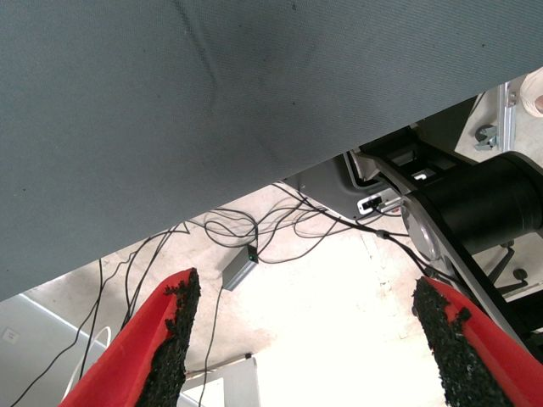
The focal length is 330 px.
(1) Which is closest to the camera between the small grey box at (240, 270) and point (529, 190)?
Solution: Comparing how far the small grey box at (240, 270) and point (529, 190) are from the camera, the nearer is point (529, 190).
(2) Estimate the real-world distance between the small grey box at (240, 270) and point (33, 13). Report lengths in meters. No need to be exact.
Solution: Point (33, 13) lies at a distance from the small grey box at (240, 270) of about 1.28 meters.
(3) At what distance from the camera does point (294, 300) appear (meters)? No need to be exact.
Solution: Looking through the camera, point (294, 300) is about 1.65 meters away.
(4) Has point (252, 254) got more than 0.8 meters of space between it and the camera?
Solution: yes
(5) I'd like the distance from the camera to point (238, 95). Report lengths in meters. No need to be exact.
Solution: Looking through the camera, point (238, 95) is about 0.17 meters away.
